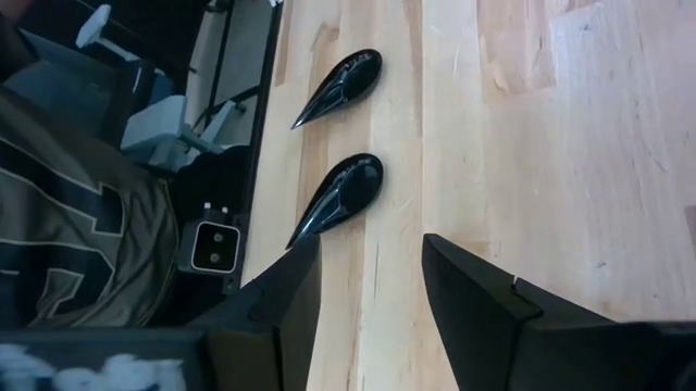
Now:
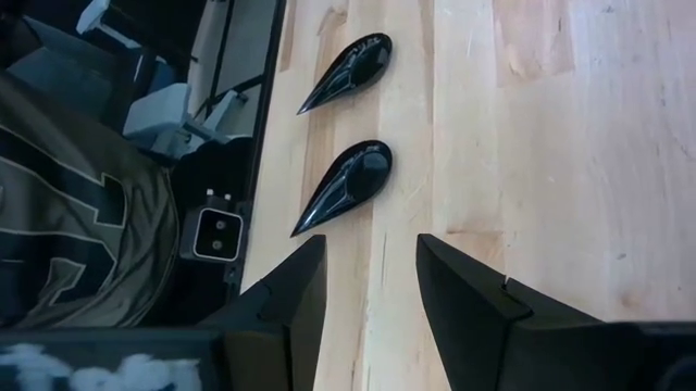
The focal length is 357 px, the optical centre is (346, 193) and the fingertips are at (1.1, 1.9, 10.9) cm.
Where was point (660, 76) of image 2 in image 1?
[634, 91]
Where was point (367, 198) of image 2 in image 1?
[360, 210]
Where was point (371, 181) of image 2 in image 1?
[363, 194]
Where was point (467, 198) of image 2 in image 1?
[455, 210]
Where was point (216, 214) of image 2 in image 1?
[214, 227]
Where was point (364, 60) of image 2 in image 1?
[356, 75]
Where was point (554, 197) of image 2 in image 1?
[537, 208]
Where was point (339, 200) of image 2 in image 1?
[333, 212]
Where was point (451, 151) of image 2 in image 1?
[440, 166]
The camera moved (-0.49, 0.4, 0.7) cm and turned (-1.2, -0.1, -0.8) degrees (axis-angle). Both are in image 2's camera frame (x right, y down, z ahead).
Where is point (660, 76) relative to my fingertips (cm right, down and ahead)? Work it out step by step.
In image 1: (634, 91)
Lens distortion: small
Corrected for the turn = (634, 91) rotated by (1.2, 0.1, 0.8) degrees = (638, 87)
Disparity in x = 638 - 660 = -22 px
Pixels from centre = 638 - 346 = 292 px
Depth = (focal length · move right - pixels from centre · move ahead) / disparity = (357 · (-0.49) - 292 · 0.7) / (-22) = (-174.93 - 204.4) / (-22) = -379.33 / (-22) = 17.2 cm
Right of the camera ≈ 15.4 cm
Down from the camera ≈ -5.7 cm
From the fingertips = (right, down, depth) - fingertips = (15.4, -5.7, 17.2) - (1.1, 1.9, 10.9) = (14.3, -7.6, 6.3) cm
Between the fingers? no
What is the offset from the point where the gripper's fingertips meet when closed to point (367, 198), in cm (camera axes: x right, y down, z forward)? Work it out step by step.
In image 1: (360, 210)
Lens distortion: small
Corrected for the turn = (360, 210) rotated by (1.2, 0.1, 0.8) degrees = (360, 203)
Disparity in x = 360 - 367 = -7 px, too small to triangulate
Estimated depth ≈ 25.5 cm
Right of the camera = (x - centre x) · depth / focal length = (367 - 346) · 25.5 / 357 = 1.5 cm
Down from the camera = (y - centre y) · depth / focal length = (198 - 193) · 25.5 / 357 = 0.4 cm
From the fingertips = (right, down, depth) - fingertips = (1.5, 0.4, 25.5) - (1.1, 1.9, 10.9) = (0.4, -1.5, 14.6) cm
Between the fingers? no
